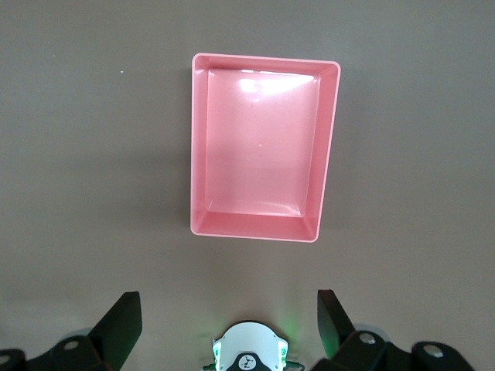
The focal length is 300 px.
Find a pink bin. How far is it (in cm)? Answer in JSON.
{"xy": [264, 111], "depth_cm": 59.3}
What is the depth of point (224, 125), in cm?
60.3
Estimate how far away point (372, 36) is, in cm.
54.9
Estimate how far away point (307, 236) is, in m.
0.577
